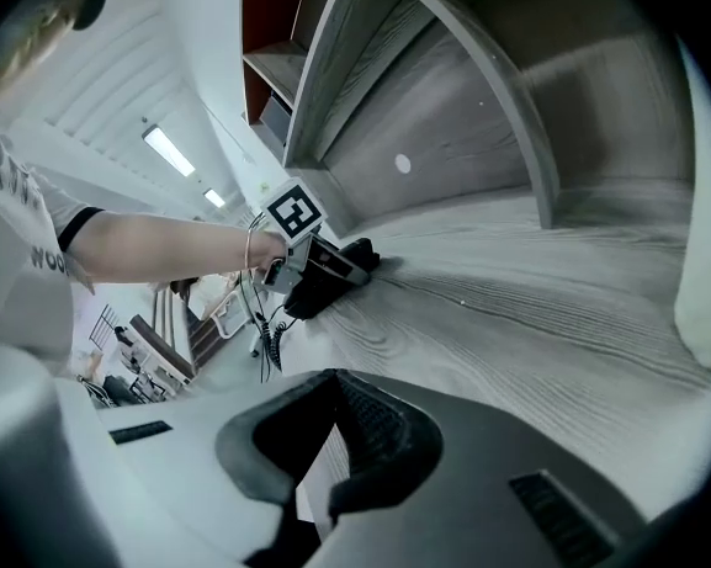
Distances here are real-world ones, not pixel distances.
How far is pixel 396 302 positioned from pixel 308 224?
14.7 cm

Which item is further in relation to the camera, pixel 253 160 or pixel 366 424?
pixel 253 160

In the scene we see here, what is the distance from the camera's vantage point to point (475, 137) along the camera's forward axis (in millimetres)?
232

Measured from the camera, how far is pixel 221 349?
2299 millimetres

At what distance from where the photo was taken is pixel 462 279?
0.183m

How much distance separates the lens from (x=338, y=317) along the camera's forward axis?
0.277 m

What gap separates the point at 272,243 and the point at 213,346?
3.104m

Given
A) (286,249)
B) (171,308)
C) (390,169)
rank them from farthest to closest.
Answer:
(171,308) → (390,169) → (286,249)

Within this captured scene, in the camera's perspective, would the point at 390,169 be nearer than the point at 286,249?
No

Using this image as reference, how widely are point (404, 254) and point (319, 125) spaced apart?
1.448 feet

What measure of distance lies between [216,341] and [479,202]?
3.317 m

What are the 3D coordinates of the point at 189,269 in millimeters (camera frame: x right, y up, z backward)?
(-232, 20, -203)

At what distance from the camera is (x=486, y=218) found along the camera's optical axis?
230 mm

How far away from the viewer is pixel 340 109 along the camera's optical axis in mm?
343

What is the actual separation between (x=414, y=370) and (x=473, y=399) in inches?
2.03

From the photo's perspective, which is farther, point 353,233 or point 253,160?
point 253,160

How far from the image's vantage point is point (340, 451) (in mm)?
118

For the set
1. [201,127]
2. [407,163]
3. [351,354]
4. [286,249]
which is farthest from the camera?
[201,127]

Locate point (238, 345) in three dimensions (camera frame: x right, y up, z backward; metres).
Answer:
(-1.389, -0.752, -1.930)

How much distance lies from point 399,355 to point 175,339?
3641 millimetres

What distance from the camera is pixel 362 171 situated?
51.3 cm

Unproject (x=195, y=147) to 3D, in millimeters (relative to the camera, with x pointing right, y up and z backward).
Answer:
(-2261, 1983, -1734)

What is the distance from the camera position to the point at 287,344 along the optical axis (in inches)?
11.93
